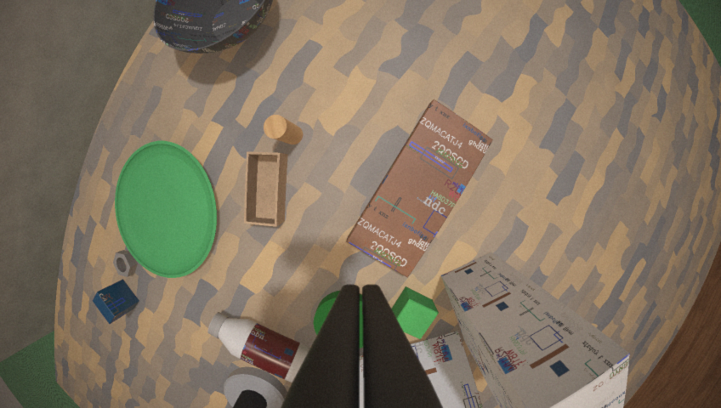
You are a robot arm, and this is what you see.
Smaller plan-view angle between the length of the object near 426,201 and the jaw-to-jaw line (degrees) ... 58
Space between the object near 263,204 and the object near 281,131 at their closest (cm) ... 1
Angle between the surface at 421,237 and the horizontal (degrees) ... 0
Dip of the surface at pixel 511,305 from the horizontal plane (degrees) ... 90
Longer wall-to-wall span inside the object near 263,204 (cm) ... 7
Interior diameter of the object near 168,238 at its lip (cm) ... 16
